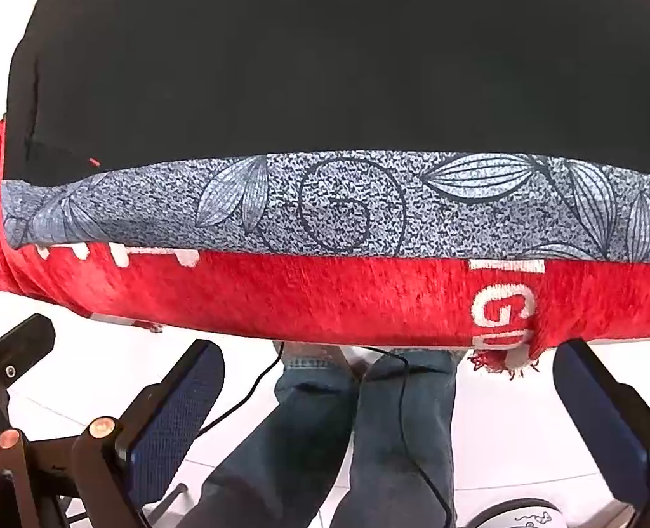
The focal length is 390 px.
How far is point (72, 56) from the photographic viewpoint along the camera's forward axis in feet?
0.637

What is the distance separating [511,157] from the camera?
0.487 ft

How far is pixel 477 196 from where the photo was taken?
6.11 inches

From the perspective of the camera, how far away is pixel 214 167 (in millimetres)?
178

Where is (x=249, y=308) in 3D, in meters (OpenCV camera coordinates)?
(-0.045, 0.026, 0.225)

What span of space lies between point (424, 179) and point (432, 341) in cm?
9.6

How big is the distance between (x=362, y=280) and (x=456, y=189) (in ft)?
0.216

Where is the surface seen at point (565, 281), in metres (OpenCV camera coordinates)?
(0.115, 0.011, 0.163)

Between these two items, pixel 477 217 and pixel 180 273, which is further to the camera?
pixel 180 273

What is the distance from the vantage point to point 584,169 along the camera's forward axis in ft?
0.467

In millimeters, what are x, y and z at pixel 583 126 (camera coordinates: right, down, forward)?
(114, -61, 139)

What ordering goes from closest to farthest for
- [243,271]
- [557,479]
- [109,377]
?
[243,271] → [557,479] → [109,377]

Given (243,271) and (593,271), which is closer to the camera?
(593,271)

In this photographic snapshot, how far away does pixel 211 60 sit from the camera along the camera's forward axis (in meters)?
0.168

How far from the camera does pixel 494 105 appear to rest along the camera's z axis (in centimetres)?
14.6

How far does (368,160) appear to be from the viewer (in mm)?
162

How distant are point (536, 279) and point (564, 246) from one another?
2.2 centimetres

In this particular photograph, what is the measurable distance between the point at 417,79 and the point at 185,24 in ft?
0.416

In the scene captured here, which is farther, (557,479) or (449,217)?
(557,479)

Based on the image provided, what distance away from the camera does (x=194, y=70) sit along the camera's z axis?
0.171m

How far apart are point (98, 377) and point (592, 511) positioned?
1385mm

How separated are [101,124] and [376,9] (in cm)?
16.4

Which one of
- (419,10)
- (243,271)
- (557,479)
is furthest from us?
(557,479)
